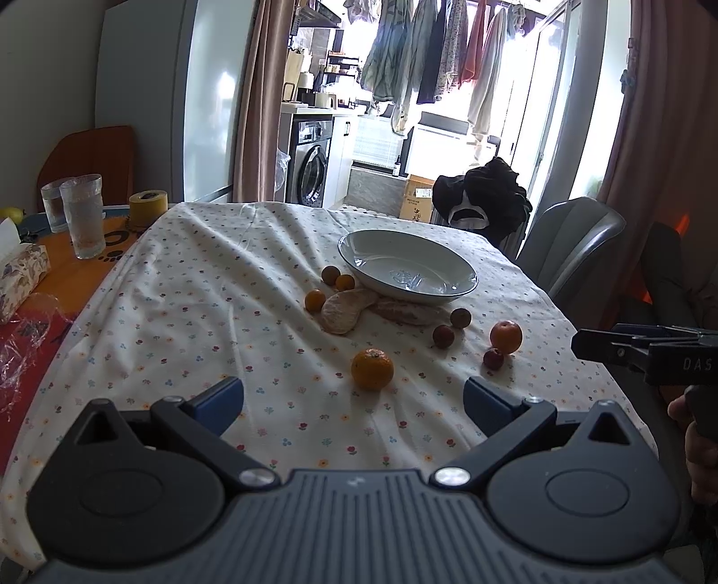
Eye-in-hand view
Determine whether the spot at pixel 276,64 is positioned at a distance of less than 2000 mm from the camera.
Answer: yes
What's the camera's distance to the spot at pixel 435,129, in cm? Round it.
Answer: roughly 256 cm
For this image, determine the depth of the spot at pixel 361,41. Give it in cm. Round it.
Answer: roughly 231 cm
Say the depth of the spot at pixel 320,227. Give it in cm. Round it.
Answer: roughly 62 cm
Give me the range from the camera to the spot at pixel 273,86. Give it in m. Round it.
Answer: roughly 1.19 m
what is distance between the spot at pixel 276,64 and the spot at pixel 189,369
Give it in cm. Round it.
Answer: roughly 136 cm
